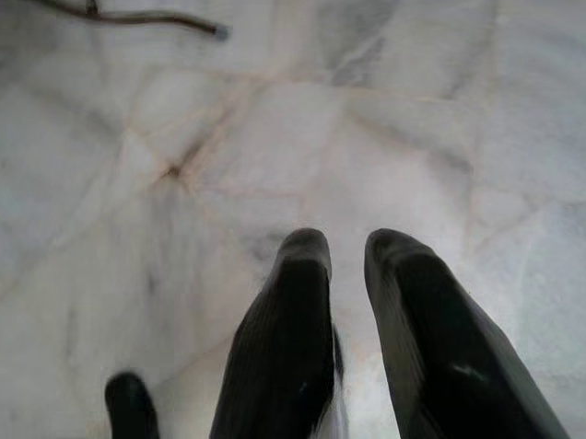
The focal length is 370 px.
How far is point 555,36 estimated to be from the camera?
77.0 cm

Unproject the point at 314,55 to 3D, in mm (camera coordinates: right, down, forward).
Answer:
(45, -346, 774)

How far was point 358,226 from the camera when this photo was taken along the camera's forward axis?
0.667 metres

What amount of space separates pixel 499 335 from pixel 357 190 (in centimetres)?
62.3

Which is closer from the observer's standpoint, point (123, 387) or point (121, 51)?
point (123, 387)

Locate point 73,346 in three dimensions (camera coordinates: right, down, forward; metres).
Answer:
(-0.406, 0.235, 0.682)

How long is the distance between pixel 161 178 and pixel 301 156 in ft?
0.928

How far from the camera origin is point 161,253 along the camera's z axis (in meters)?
0.697

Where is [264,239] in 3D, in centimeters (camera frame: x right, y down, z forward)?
(-5.2, 3.6, 67.9)

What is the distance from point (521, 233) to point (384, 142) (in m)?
0.286

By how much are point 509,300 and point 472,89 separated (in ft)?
1.327

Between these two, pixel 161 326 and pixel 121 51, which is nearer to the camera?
pixel 161 326

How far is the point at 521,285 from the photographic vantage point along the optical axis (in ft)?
2.049

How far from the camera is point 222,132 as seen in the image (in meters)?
0.745

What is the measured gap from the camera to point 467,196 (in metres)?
0.660

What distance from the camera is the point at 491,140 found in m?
0.681

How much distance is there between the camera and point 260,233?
683 mm

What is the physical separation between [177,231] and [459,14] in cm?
74.4

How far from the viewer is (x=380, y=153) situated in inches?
27.23

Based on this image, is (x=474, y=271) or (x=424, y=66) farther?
(x=424, y=66)

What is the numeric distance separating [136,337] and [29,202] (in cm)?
40.7
